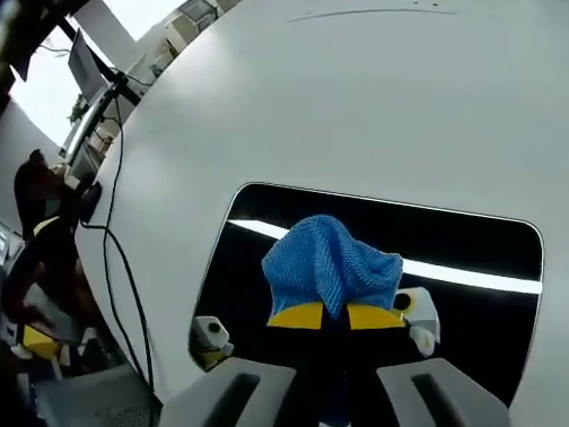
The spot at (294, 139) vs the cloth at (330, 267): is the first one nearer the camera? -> no
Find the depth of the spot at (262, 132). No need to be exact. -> The depth is 22 centimetres.
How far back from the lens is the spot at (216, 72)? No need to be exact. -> 34 centimetres from the camera.
